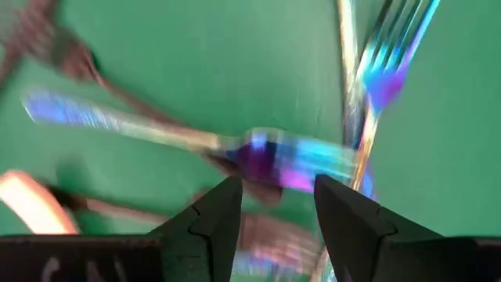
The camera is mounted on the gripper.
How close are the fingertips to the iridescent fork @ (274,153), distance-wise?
50 millimetres

